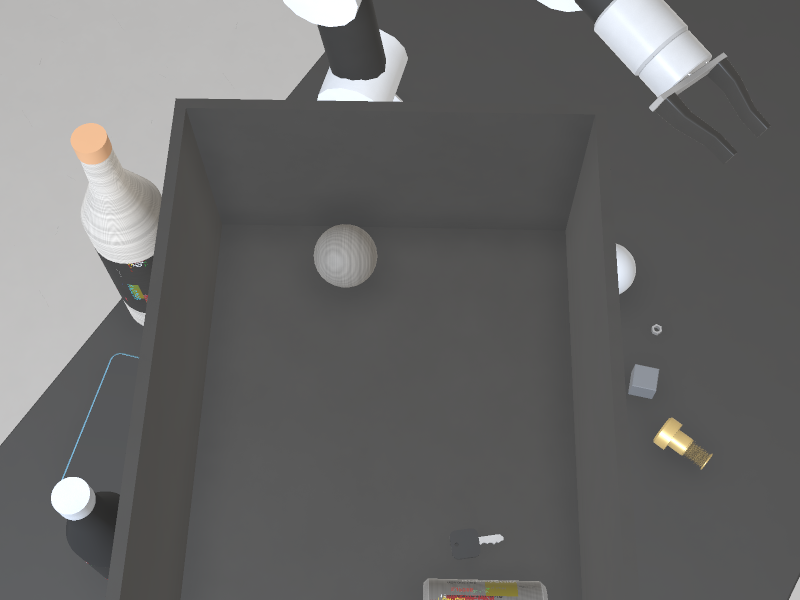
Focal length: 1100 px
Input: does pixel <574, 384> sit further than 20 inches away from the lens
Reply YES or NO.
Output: YES
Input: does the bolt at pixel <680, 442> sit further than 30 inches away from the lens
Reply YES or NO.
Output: YES
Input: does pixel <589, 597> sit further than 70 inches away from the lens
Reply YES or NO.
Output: NO
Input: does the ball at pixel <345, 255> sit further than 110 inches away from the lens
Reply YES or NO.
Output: NO
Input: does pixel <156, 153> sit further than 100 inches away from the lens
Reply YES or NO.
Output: NO
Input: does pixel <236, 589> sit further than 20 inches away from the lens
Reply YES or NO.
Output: YES
